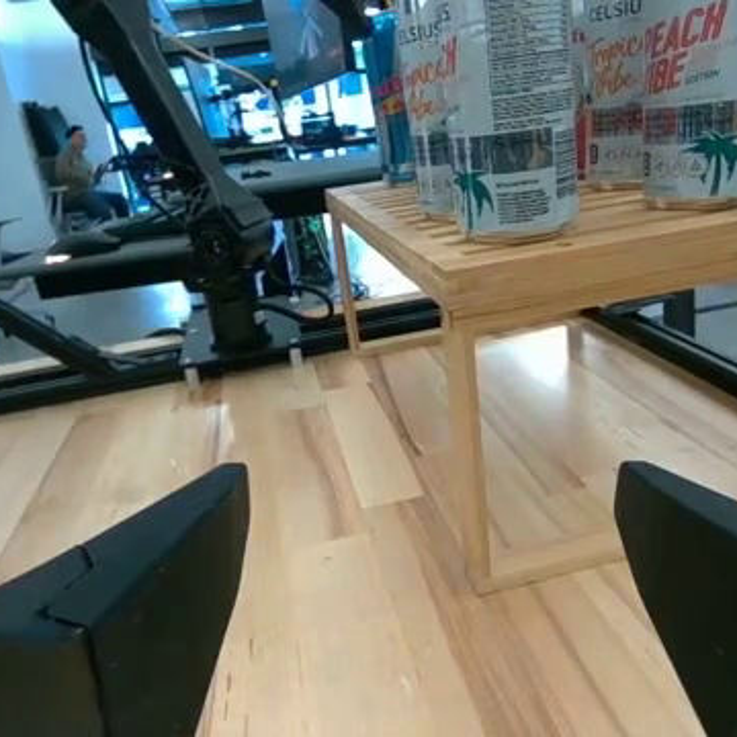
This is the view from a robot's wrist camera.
Please give the horizontal and the vertical move that line up the jaws with the canned beverage located at (x=613, y=29).
(1) left by 122 millimeters; up by 106 millimeters (2) left by 122 millimeters; down by 106 millimeters (3) right by 122 millimeters; down by 106 millimeters (4) right by 122 millimeters; up by 106 millimeters
Answer: 4
Please give the horizontal and the vertical move that line up the jaws with the can located at (x=713, y=37).
(1) left by 135 millimeters; up by 91 millimeters (2) left by 135 millimeters; down by 91 millimeters (3) right by 135 millimeters; down by 91 millimeters (4) right by 135 millimeters; up by 91 millimeters
Answer: 4
Is the gripper going to be short of the canned beverage located at (x=613, y=29) even after moving 200 millimeters in the direction it points?
(1) No (2) Yes
Answer: 2
Teleop check — nudging the hand 500 millimeters forward, would it still be short of the can located at (x=713, y=37)?
(1) Yes (2) No
Answer: 2
